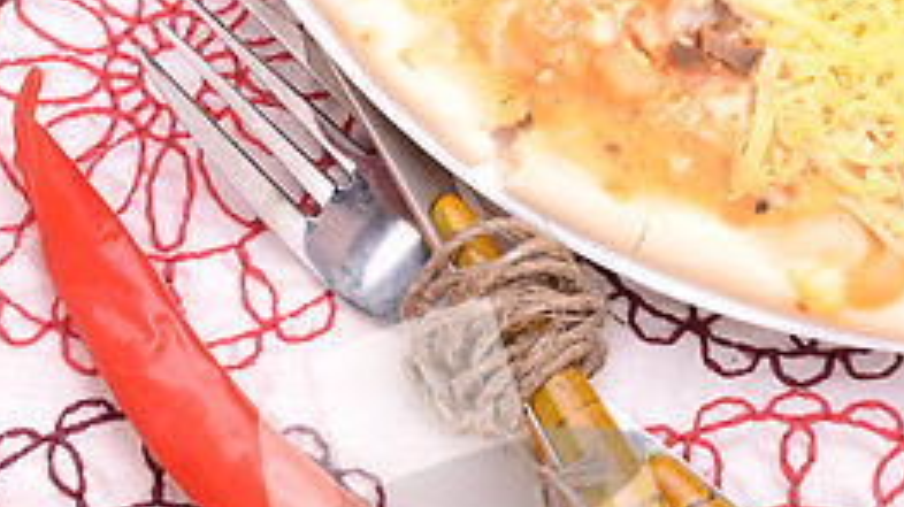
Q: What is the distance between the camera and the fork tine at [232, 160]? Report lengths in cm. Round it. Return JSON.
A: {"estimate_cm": 36}
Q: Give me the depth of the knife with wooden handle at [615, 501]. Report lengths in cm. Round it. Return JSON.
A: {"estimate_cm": 35}
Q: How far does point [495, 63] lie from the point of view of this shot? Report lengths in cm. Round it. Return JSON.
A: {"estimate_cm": 36}
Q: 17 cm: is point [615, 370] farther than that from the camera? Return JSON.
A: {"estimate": true}
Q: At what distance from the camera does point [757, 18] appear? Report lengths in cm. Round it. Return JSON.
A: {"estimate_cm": 36}
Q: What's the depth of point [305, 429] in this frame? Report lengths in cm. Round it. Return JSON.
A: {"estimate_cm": 37}
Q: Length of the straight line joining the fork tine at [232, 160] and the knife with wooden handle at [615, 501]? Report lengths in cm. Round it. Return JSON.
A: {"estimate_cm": 8}
